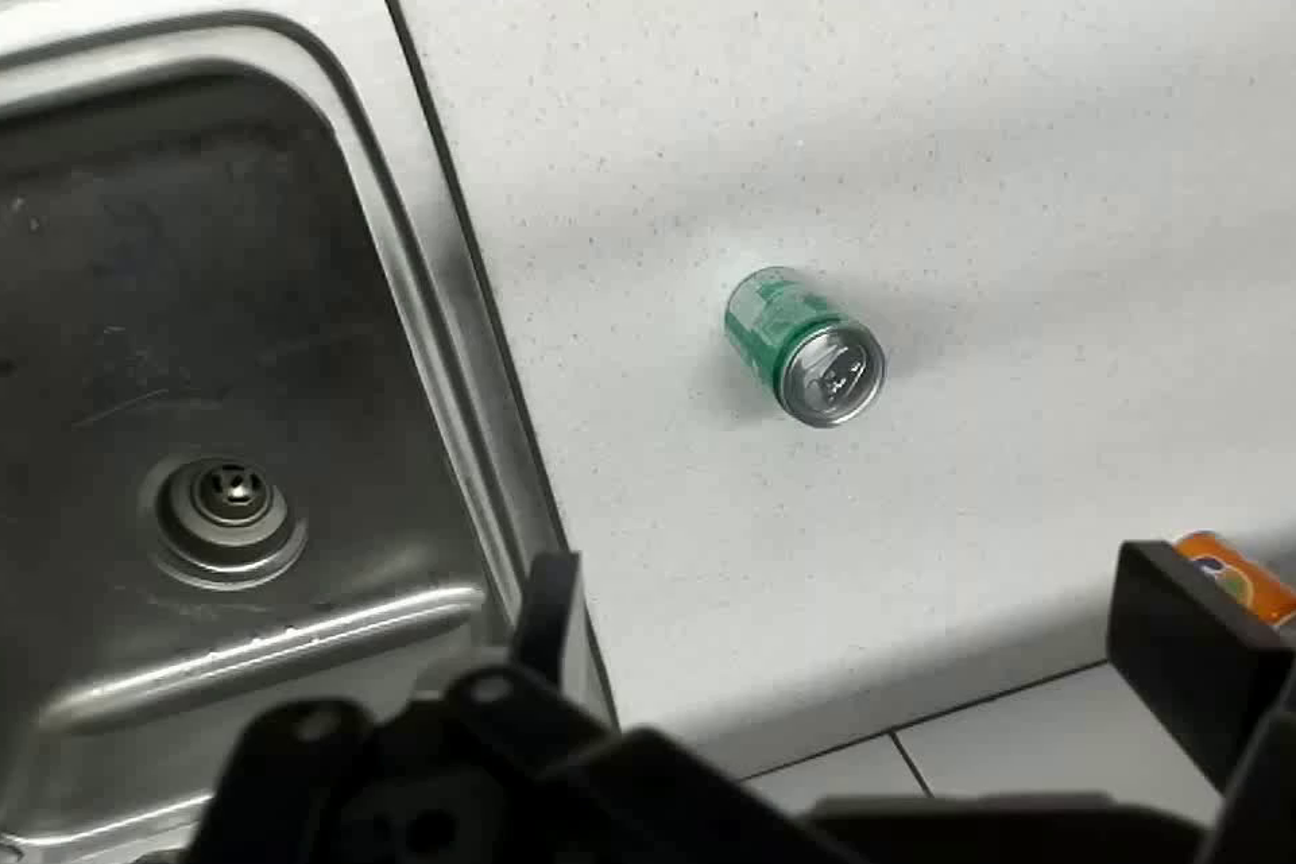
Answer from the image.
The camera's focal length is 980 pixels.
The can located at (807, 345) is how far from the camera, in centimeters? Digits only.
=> 47.1
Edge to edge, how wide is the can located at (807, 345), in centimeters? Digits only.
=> 5.2
